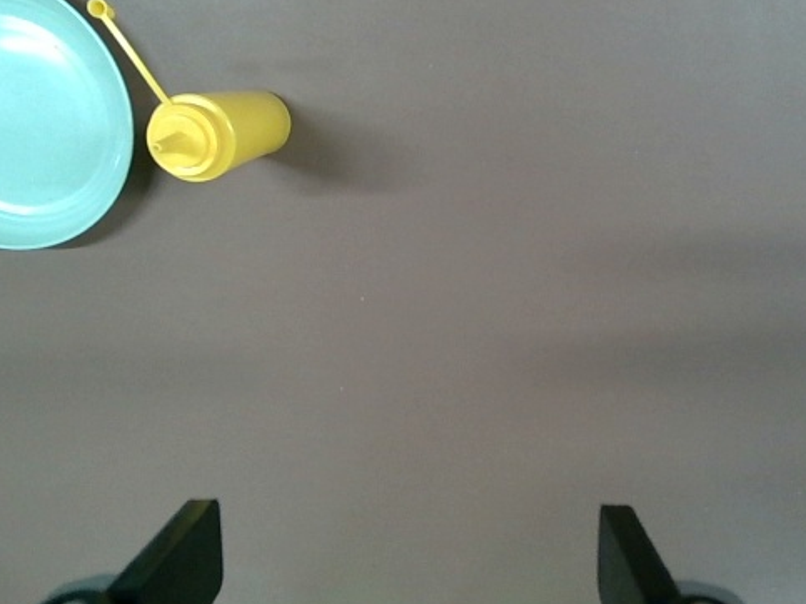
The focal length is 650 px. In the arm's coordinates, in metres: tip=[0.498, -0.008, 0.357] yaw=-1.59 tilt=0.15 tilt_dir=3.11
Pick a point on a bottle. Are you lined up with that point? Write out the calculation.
Bottle: at (221, 134)
Going straight down, the gripper lands at: (440, 240)
Gap right in the picture ≈ -0.116 m
Gap up in the picture ≈ 0.088 m
Picture right, in the arm's axes = (cos(yaw), sin(yaw)) = (cos(-1.59), sin(-1.59)) = (-0.019, -1.000)
Picture up, in the arm's axes = (-sin(yaw), cos(yaw)) = (1.000, -0.019)
Move = gap right × picture right + gap up × picture up = -0.116 × (-0.019, -1.000) + 0.088 × (1.000, -0.019) = (0.090, 0.114) m
Goal = tip + move = (0.498, -0.008) + (0.090, 0.114) = (0.588, 0.106) m
Distance to move = √(0.090² + 0.114²) = 0.145 m
Lined up (within 0.02 m)? 0.145 ≥ 0.02, so no
